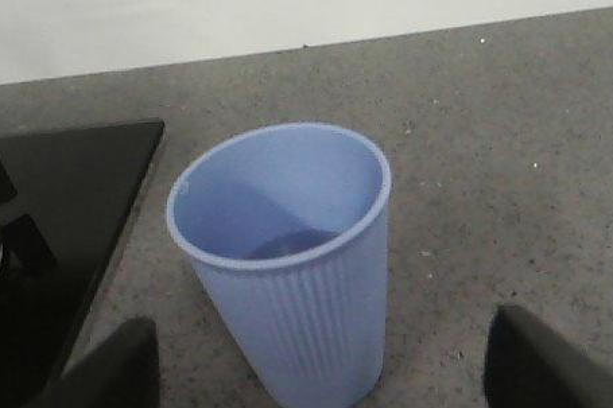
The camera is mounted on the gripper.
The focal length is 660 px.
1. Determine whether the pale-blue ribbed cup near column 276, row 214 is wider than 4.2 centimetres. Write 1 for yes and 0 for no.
1
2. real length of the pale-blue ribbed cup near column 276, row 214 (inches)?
5 inches
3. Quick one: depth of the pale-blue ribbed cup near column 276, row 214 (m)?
0.28 metres
